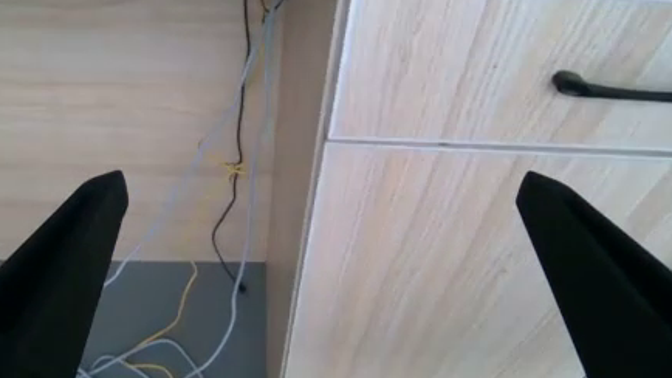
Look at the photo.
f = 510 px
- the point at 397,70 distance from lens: 36.1 cm.
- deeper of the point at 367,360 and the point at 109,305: The point at 109,305.
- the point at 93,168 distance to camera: 103.5 cm.
